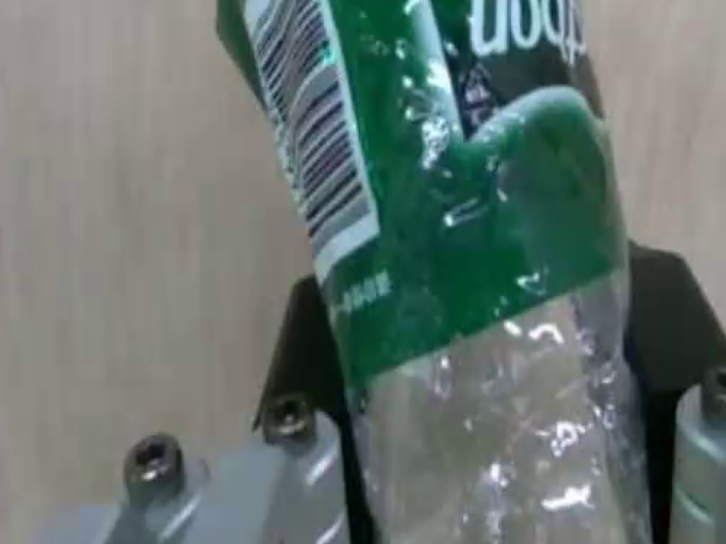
The camera is separated from the surface at column 98, row 121 by 18.0 cm.
The depth at the surface at column 365, row 34 is 8.8 cm.
The surface at column 324, row 340 has a depth from the camera of 10.6 cm.
